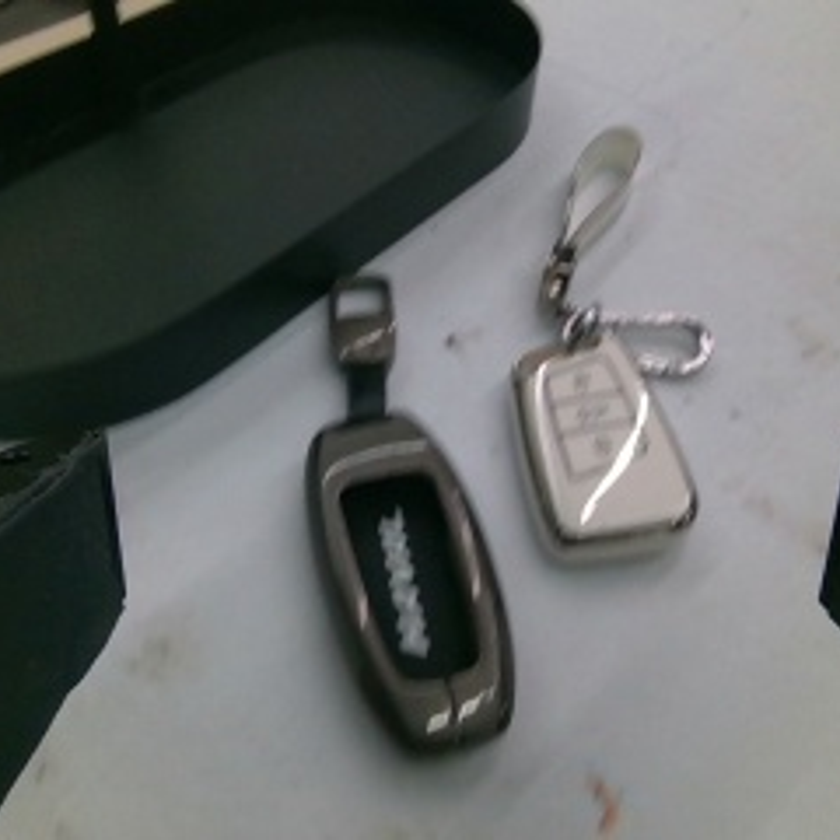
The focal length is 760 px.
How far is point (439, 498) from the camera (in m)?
0.190
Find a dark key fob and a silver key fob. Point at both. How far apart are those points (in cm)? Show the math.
Dark key fob: pixel (397, 533), depth ≈ 18.7 cm
Silver key fob: pixel (614, 502), depth ≈ 19.1 cm
Offset across the image ≈ 5.5 cm
Depth offset = 19.1 - 18.7 = 0.4 cm
Distance = √(offset across the image² + depth offset²) = √(5.5² + 0.4²) = 5.5 cm
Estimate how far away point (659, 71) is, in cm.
35.0
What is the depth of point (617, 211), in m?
0.282
